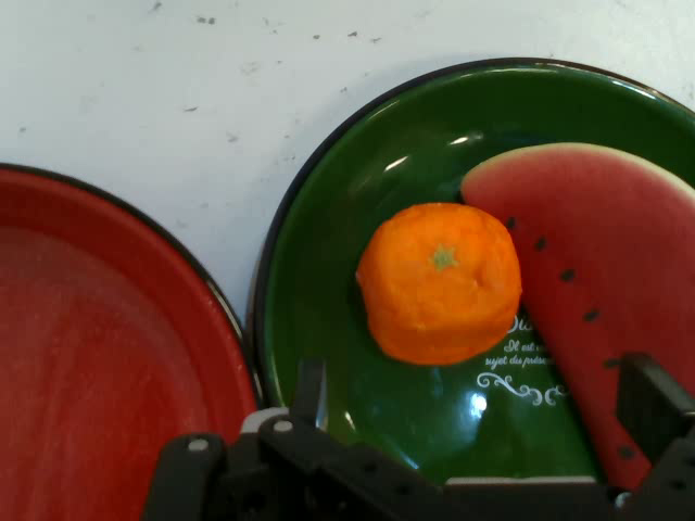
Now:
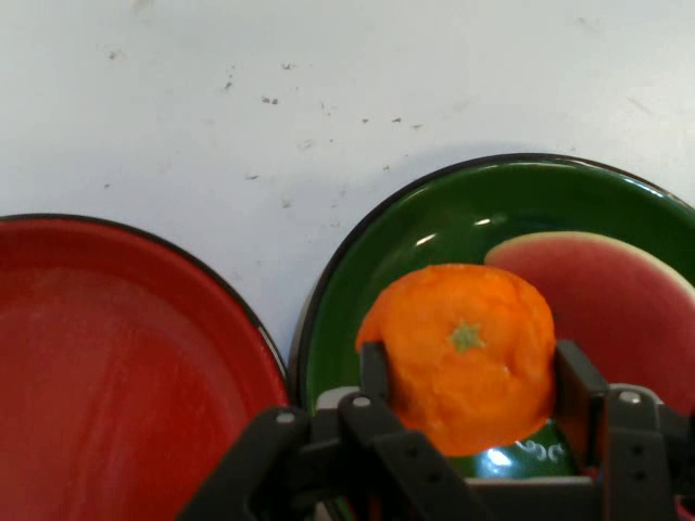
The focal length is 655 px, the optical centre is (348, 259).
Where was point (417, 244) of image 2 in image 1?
[386, 170]
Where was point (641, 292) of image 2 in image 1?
[640, 204]
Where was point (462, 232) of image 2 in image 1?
[435, 154]
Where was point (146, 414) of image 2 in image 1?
[87, 386]
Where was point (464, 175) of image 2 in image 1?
[432, 87]
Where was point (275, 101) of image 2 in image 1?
[211, 20]
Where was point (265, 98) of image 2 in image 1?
[200, 17]
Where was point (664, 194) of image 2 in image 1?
[656, 95]
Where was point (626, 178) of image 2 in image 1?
[613, 80]
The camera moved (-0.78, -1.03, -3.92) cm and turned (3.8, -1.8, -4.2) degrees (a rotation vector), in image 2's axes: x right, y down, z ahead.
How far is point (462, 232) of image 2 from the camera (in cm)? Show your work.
In image 1: (435, 154)
Lens distortion: small
With the camera's turn undone = (435, 154) rotated by (-3.8, 1.8, 4.2) degrees = (461, 205)
Disparity in y = 205 - 232 = -27 px
Pixels from centre = 205 - 259 = -54 px
Depth = (focal length * move down - pixels from centre * move ahead) / disparity = (655 * (-1.03) - (-54) * (-3.92)) / (-27) = (-674.65 - 211.68) / (-27) = -886.33 / (-27) = 32.8 cm
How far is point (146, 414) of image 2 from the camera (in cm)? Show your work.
In image 1: (87, 386)
Lens distortion: small
With the camera's turn undone = (87, 386) rotated by (-3.8, 1.8, 4.2) degrees = (97, 411)
Disparity in x = 97 - 146 = -49 px
Pixels from centre = 97 - 348 = -251 px
Depth = (focal length * move right - pixels from centre * move ahead) / disparity = (655 * (-0.78) - (-251) * (-3.92)) / (-49) = (-510.9 - 983.92) / (-49) = -1494.82 / (-49) = 30.5 cm
